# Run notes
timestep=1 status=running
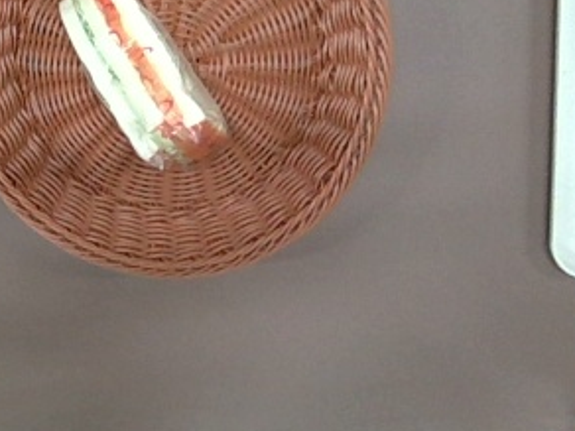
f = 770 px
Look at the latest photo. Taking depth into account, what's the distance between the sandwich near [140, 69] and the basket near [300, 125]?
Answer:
Approximately 14.8 centimetres.
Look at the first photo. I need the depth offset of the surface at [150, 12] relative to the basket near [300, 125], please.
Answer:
Approximately -7.8 centimetres.
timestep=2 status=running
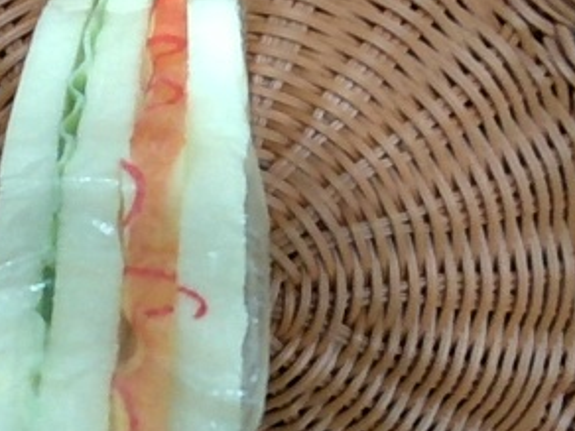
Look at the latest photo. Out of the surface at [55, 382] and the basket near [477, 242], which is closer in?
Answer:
The surface at [55, 382].
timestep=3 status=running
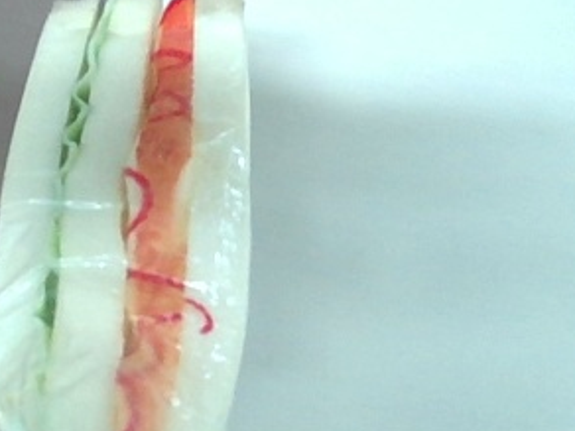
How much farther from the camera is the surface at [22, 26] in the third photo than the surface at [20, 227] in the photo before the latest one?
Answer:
12.4 centimetres.
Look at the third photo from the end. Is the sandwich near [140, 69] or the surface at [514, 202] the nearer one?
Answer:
The sandwich near [140, 69].
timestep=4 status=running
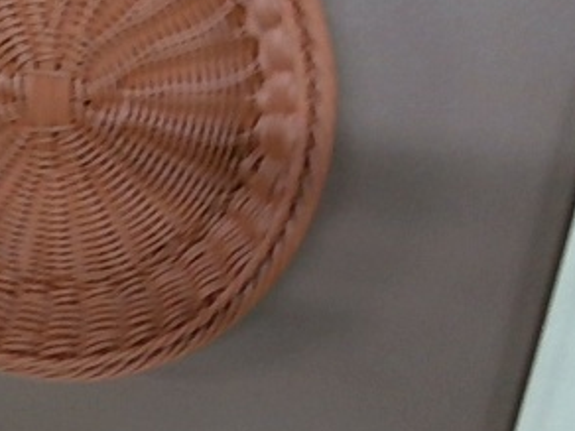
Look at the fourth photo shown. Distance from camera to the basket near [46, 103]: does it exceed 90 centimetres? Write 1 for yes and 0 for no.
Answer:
0
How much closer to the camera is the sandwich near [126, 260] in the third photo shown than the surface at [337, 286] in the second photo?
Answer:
9.3 centimetres.
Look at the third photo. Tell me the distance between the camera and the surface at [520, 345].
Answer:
Approximately 31.8 centimetres.
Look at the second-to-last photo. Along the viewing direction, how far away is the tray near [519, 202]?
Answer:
Approximately 29.8 centimetres.
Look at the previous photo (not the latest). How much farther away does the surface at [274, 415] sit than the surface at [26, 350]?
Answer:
Approximately 19.7 centimetres.
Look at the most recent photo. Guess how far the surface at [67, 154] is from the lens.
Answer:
Approximately 41.0 centimetres.
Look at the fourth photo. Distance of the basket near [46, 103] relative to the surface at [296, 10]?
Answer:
Approximately 14.9 centimetres.
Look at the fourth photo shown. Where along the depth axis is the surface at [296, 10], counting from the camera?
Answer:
Approximately 34.2 centimetres.
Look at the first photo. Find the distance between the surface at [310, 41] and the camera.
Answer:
Approximately 55.3 centimetres.
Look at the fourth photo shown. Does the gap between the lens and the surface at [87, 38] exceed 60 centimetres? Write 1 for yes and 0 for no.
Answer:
0
